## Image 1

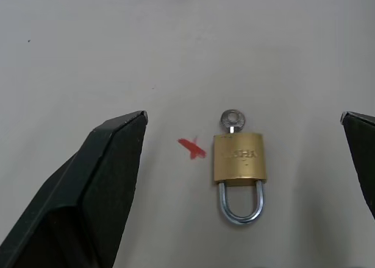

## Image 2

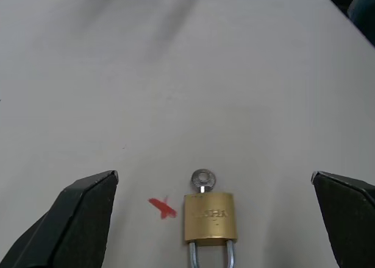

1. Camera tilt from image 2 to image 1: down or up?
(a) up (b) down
b
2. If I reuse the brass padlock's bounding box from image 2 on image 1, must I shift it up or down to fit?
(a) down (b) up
b
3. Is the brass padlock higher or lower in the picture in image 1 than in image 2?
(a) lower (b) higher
b
